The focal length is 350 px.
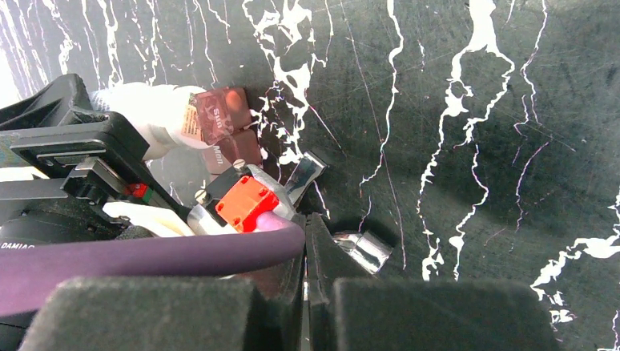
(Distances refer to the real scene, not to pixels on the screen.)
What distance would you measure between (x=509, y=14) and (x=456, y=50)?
22 millimetres

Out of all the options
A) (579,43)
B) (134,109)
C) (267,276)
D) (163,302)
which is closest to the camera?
(163,302)

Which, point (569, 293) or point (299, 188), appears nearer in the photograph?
point (569, 293)

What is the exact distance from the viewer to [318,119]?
0.668 ft

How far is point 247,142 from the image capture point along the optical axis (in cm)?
23.6

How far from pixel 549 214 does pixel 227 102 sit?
0.596 ft

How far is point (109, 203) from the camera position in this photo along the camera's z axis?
0.485 feet

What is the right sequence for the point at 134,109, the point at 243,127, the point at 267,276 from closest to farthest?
the point at 267,276 < the point at 134,109 < the point at 243,127

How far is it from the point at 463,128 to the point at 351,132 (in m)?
0.06

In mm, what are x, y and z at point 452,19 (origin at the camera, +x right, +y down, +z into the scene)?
(59, -64, 142)

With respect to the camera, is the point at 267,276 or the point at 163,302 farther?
the point at 267,276

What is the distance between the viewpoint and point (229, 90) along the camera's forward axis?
223mm

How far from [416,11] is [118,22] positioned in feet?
0.89

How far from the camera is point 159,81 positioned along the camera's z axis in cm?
29.3

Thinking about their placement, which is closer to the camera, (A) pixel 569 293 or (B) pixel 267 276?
(B) pixel 267 276

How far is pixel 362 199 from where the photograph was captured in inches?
8.05

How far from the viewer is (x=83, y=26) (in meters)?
0.34

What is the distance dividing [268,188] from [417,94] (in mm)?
83

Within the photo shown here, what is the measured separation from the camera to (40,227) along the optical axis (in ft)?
0.48

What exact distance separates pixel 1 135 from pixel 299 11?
15.2 cm

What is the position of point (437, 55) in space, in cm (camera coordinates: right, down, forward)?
(5.6, -5.2, 15.1)

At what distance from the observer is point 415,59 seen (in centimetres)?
15.7

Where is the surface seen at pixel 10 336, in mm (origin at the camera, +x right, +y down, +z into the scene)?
(-110, 59, 127)
